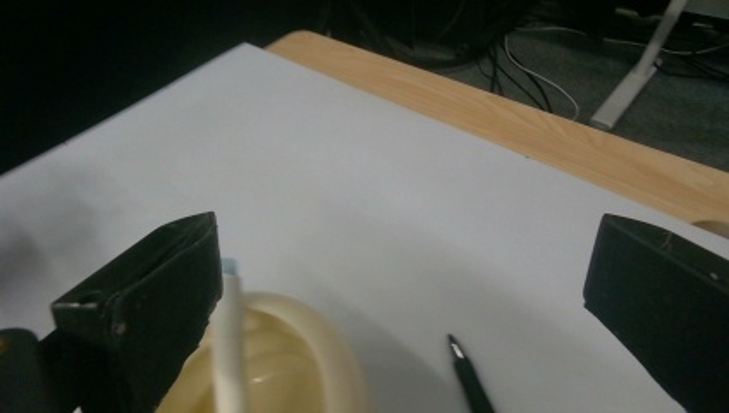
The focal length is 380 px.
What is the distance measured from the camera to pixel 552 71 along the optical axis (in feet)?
4.940

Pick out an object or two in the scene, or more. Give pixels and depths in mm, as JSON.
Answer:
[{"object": "dark pen", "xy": [470, 384], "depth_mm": 208}]

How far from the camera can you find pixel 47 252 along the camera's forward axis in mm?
307

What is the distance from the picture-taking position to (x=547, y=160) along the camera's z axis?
34.9 cm

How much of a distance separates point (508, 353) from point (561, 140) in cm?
23.4

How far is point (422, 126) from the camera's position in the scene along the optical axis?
0.364m

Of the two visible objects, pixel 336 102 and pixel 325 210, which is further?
pixel 336 102

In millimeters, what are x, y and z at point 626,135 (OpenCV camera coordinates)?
(872, -236, 1230)

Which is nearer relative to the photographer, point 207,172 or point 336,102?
point 207,172

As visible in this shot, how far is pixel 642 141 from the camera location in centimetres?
120.6

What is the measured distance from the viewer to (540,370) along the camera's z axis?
0.216 m

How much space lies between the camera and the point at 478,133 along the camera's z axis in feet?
1.252

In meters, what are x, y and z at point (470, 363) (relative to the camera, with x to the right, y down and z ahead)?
(0.061, 0.091, 0.215)

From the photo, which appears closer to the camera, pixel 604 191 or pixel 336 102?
pixel 604 191

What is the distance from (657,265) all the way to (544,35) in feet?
6.409

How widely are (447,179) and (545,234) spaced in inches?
3.45

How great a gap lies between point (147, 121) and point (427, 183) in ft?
1.050

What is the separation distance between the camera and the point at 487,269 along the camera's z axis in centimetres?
26.0
